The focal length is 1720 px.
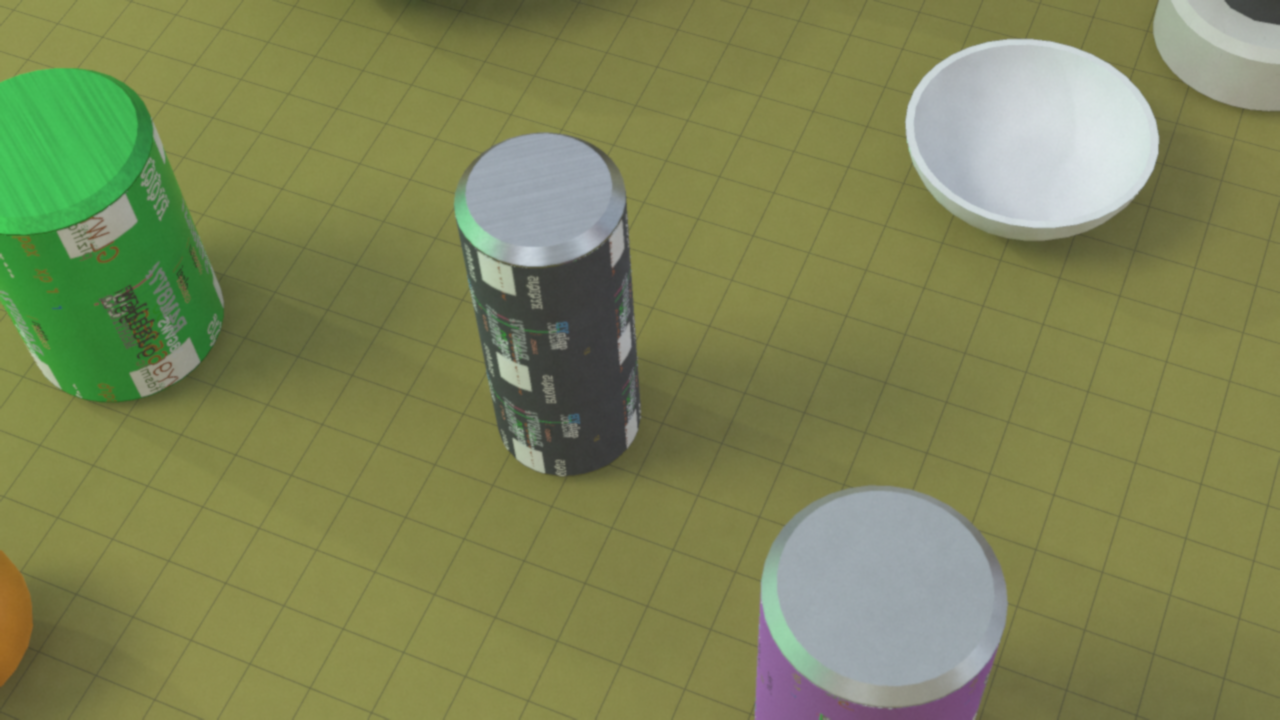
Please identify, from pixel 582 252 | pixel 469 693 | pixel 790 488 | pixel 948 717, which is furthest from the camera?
pixel 790 488

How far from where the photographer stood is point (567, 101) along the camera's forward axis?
728mm

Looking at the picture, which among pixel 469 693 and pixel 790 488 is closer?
pixel 469 693

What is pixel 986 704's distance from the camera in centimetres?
57.1

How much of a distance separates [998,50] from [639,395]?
8.35 inches

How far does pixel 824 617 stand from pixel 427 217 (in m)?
0.301

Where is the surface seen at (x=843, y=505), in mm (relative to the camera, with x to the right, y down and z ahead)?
(56, 40, 476)

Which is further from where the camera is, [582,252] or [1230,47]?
[1230,47]

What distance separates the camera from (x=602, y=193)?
1.725 feet

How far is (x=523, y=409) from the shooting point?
588mm

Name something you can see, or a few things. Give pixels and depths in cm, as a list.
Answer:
- can (553, 299): 53.1 cm

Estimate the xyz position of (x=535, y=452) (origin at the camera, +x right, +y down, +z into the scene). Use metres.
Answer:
(-0.037, 0.033, 0.610)

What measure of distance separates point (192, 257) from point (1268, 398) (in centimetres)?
39.7

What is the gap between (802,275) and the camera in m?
0.672

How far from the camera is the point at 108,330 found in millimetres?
610

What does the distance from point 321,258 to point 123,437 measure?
4.13 inches

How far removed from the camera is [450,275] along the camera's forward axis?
67.8 centimetres

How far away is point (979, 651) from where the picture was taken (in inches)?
17.78
